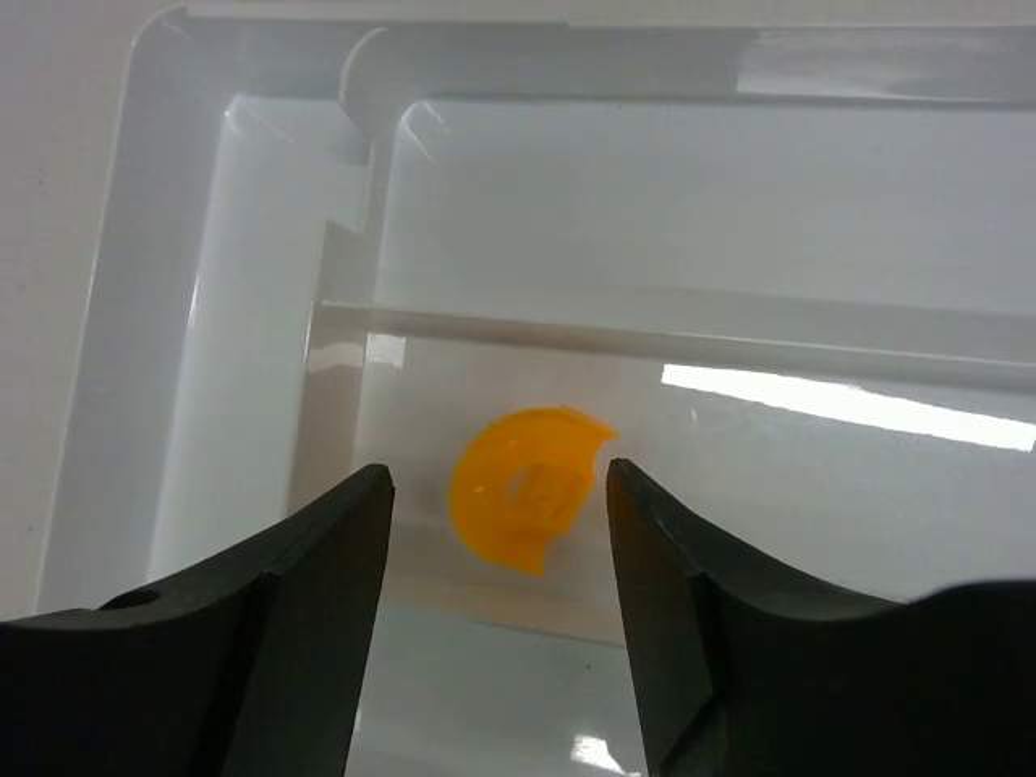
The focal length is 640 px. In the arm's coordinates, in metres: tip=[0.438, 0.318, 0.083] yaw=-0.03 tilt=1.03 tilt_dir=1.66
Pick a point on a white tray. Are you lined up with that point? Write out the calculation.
White tray: pixel (243, 114)
Where the gripper would land, going straight down: (531, 477)
Gap right in the picture ≈ -0.104 m
Gap up in the picture ≈ 0.130 m
Picture right, in the arm's axes = (cos(yaw), sin(yaw)) = (cos(-0.03), sin(-0.03)) = (1.000, -0.030)
Picture up, in the arm's axes = (-sin(yaw), cos(yaw)) = (0.030, 1.000)
Move = gap right · picture right + gap up · picture up = -0.104 · (1.000, -0.030) + 0.130 · (0.030, 1.000) = (-0.100, 0.133) m
Target = tip + move = (0.438, 0.318) + (-0.100, 0.133) = (0.338, 0.451) m
Length of the move = √((-0.100)² + 0.133²) = 0.166 m
Lined up (within 0.02 m)? 0.166 ≥ 0.02, so no
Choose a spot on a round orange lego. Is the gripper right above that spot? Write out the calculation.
Round orange lego: pixel (526, 486)
Where the gripper would land, going straight down: (531, 477)
Gap right in the picture ≈ -0.002 m
Gap up in the picture ≈ -0.003 m
Picture right, in the arm's axes = (cos(yaw), sin(yaw)) = (cos(-0.03), sin(-0.03)) = (1.000, -0.030)
Picture up, in the arm's axes = (-sin(yaw), cos(yaw)) = (0.030, 1.000)
Move = gap right · picture right + gap up · picture up = -0.002 · (1.000, -0.030) + (-0.003) · (0.030, 1.000) = (-0.002, -0.003) m
Target = tip + move = (0.438, 0.318) + (-0.002, -0.003) = (0.436, 0.315) m
Length of the move = √((-0.002)² + (-0.003)²) = 0.004 m
Lined up (within 0.02 m)? 0.004 < 0.02, so yes
